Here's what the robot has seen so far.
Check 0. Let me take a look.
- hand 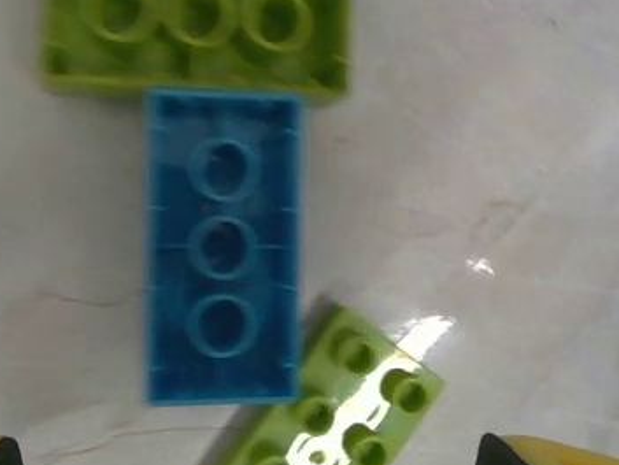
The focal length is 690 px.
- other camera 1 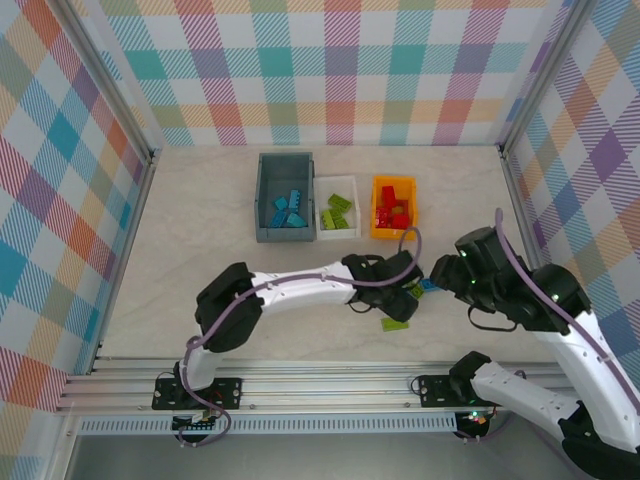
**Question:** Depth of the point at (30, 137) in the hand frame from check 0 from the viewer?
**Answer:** Roughly 15.0 cm.

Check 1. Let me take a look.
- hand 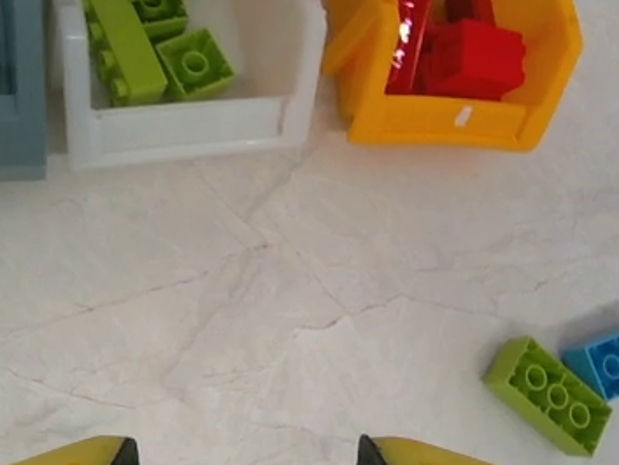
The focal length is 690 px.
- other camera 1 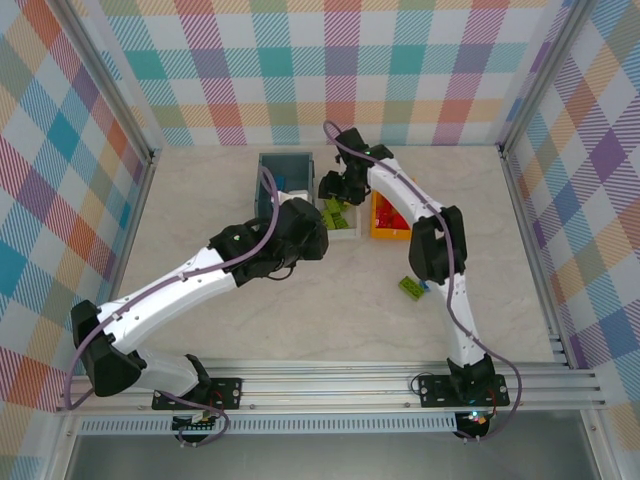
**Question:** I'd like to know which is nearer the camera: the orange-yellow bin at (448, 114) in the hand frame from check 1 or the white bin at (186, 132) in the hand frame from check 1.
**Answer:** The white bin.

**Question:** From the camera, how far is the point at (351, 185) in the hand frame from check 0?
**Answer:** Roughly 16.9 cm.

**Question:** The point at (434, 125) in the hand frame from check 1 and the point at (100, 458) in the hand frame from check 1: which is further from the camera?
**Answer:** The point at (434, 125) in the hand frame from check 1.

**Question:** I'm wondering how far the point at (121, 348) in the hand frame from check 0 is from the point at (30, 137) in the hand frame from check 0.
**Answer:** Roughly 5.2 cm.

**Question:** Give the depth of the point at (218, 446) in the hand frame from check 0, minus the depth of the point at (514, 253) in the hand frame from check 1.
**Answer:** -26.2 cm.

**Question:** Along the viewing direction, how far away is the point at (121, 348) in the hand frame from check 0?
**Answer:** Roughly 15.7 cm.

